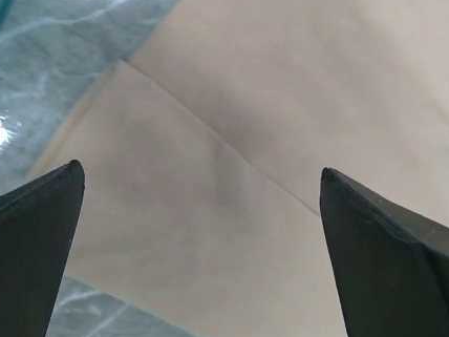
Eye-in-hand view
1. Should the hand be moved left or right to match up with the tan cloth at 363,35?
right
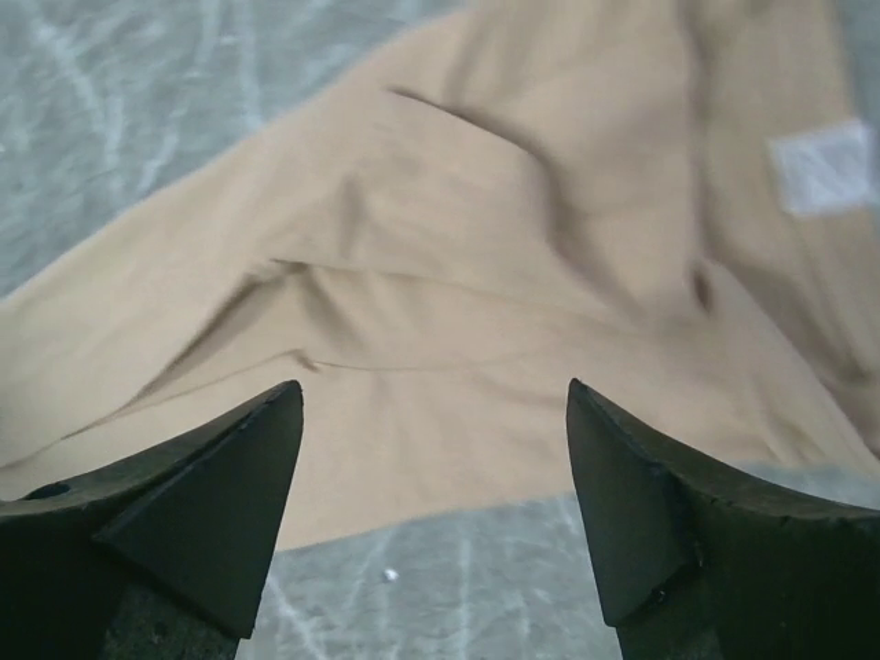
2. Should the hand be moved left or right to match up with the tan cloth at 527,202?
right
